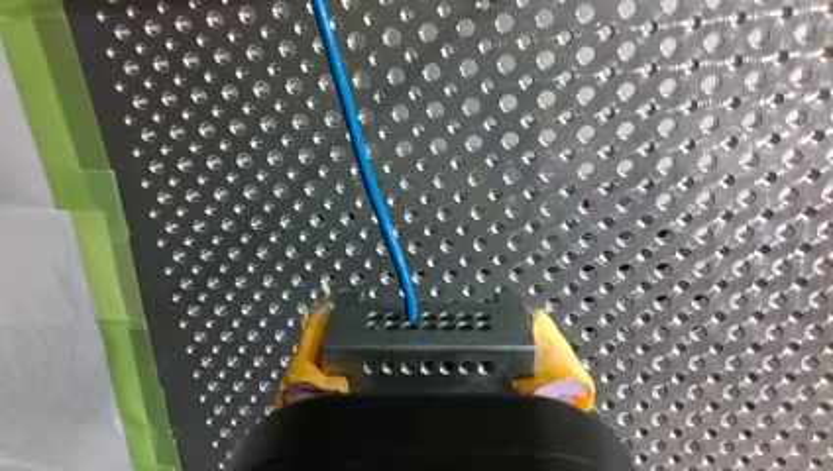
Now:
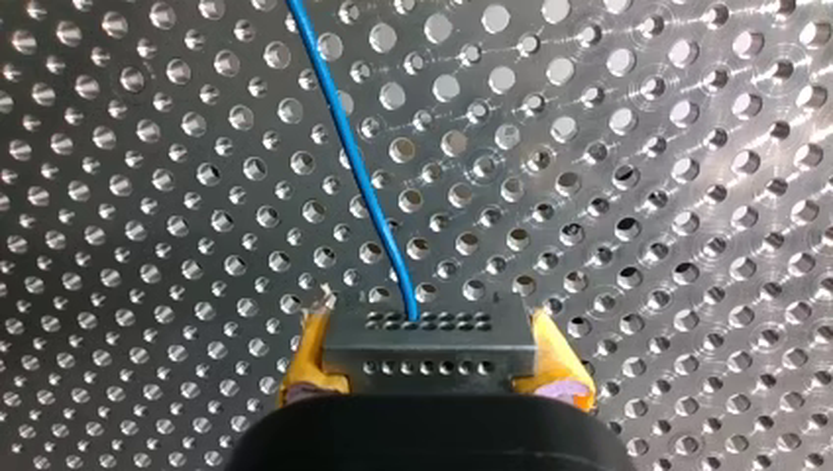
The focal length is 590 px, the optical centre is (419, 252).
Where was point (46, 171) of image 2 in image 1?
[271, 237]
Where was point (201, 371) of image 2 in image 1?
hidden
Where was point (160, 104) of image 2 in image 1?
[357, 202]
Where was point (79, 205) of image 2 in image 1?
[291, 260]
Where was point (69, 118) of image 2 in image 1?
[294, 206]
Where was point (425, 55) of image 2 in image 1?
[537, 187]
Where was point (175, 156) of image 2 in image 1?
[362, 234]
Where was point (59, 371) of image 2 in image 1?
[255, 369]
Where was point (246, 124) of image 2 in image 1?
[413, 219]
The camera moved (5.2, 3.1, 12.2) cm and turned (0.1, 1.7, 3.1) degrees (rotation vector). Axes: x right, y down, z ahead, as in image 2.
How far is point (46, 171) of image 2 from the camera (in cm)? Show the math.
Same point in image 1: (271, 237)
Lens distortion: small
Without the rotation = (271, 237) rotated by (-0.1, -1.7, -3.1) degrees = (252, 246)
Parallax in x = 252 - 46 = 206 px
Pixels from centre = 252 - 419 = -167 px
Depth = (focal length * move right - pixels from centre * move ahead) / parallax = (590 * 5.2 - (-167) * 12.2) / 206 = (3068 - (-2037.4)) / 206 = 5105.4 / 206 = 24.8 cm
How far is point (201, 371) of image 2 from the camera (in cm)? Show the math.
Same point in image 1: hidden, so can't triangulate
Depth by eye ~ 27.8 cm
